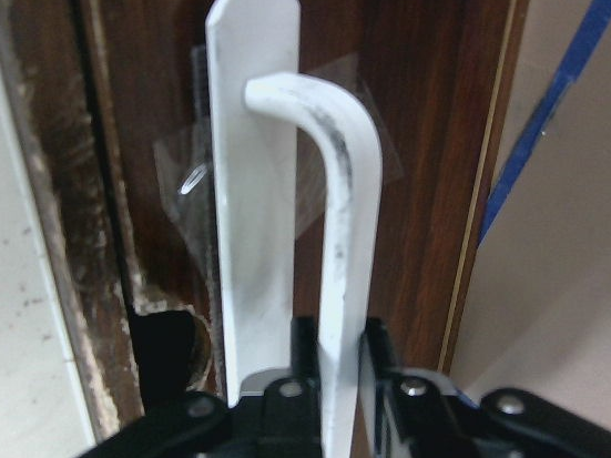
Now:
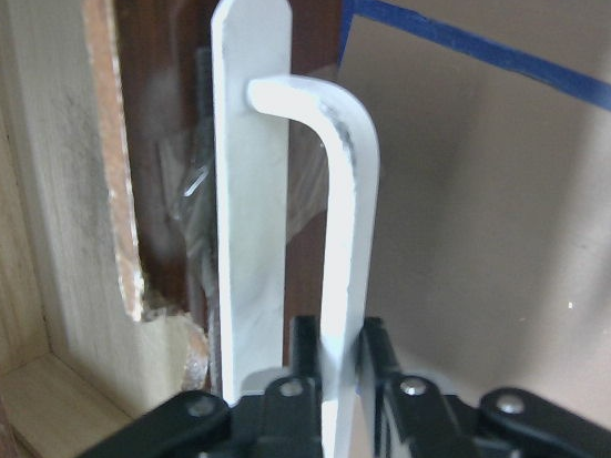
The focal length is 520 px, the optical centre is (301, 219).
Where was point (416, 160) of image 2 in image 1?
out of view
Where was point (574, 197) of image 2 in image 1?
out of view
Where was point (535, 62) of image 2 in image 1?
out of view
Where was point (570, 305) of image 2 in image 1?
out of view
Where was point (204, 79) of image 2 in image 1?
moved
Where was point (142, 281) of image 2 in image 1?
moved
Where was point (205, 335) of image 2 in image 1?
moved
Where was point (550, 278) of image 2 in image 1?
out of view
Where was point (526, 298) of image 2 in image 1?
out of view
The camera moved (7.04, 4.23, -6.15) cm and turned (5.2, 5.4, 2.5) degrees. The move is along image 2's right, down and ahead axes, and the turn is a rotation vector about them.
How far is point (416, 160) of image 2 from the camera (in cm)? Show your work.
Match in image 1: out of view, so can't triangulate
Depth by eye ≈ 27.8 cm
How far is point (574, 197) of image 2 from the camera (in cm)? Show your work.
Match in image 1: out of view, so can't triangulate
Depth by eye ≈ 23.3 cm
